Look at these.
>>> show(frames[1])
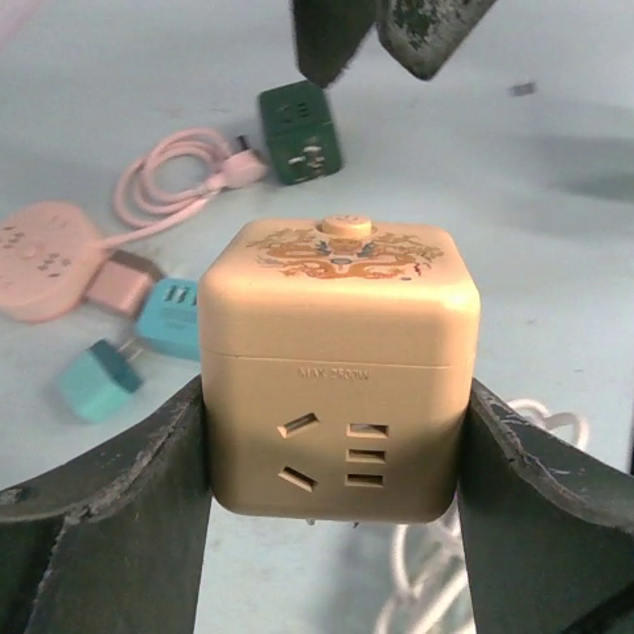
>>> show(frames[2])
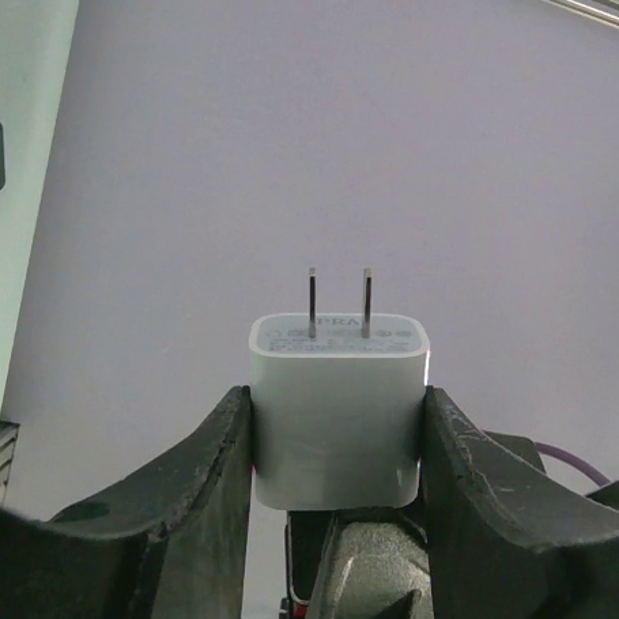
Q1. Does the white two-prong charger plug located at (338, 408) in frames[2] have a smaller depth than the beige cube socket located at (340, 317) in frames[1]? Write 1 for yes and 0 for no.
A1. 0

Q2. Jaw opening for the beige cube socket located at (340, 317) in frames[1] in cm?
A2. 5.4

